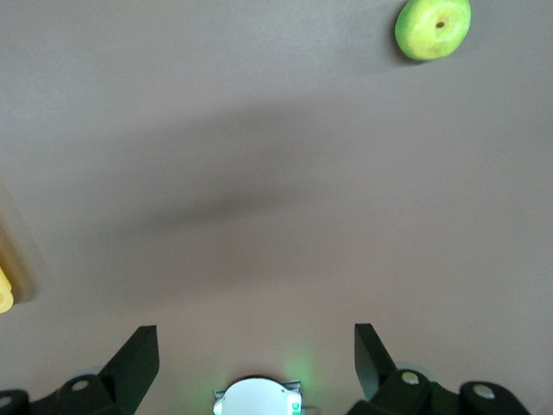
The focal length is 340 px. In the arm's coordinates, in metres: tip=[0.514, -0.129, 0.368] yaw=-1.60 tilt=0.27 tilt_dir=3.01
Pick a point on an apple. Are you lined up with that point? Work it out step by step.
Apple: at (430, 26)
Where the gripper would land: (275, 156)
Offset right in the picture ≈ 0.185 m
Offset up in the picture ≈ 0.166 m
Picture right, in the arm's axes = (cos(yaw), sin(yaw)) = (cos(-1.60), sin(-1.60)) = (-0.029, -1.000)
Picture up, in the arm's axes = (-sin(yaw), cos(yaw)) = (1.000, -0.029)
Move = offset right × picture right + offset up × picture up = 0.185 × (-0.029, -1.000) + 0.166 × (1.000, -0.029) = (0.161, -0.190) m
Target = tip + move = (0.514, -0.129) + (0.161, -0.190) = (0.675, -0.319) m
Distance to move = √(0.161² + (-0.190)²) = 0.249 m
Lined up (within 0.02 m)? 0.249 ≥ 0.02, so no
